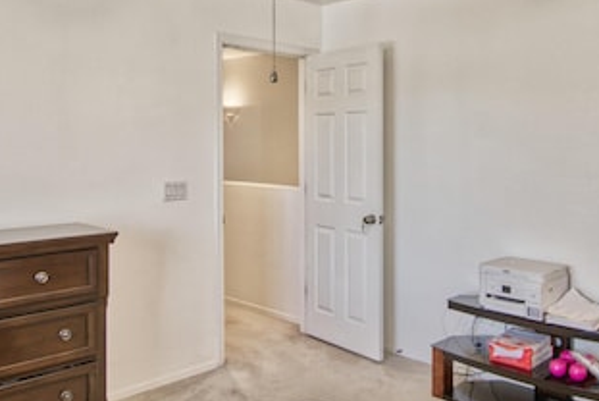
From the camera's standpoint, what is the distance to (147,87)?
3505 mm

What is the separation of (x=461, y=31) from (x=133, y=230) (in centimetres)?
225

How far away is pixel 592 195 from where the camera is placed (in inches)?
121

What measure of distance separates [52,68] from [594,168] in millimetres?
2842

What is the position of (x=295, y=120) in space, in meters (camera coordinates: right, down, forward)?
(-0.02, -0.70, 5.22)

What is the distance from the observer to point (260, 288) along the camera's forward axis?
5.30m

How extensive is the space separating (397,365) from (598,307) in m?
1.37

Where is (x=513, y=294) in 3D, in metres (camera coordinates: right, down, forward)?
(1.11, 0.48, 3.12)

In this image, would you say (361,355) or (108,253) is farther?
(361,355)

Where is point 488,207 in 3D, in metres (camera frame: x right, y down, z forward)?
(1.12, 0.04, 3.53)

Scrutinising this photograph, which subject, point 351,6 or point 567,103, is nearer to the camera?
point 567,103

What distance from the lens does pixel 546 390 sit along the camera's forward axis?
9.59 ft

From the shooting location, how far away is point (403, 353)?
4088 mm

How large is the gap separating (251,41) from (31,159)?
1.54 m

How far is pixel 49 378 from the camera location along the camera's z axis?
9.15 feet

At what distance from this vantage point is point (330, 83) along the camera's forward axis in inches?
165

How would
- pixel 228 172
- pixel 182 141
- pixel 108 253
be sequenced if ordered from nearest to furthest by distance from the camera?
pixel 108 253 < pixel 182 141 < pixel 228 172

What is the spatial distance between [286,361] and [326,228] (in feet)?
2.99

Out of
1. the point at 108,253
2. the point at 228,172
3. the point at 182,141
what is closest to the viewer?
the point at 108,253

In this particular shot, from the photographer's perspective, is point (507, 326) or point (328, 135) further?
point (328, 135)

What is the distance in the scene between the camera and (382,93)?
387 centimetres

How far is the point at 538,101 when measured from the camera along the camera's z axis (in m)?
3.26

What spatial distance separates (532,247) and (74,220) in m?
2.48
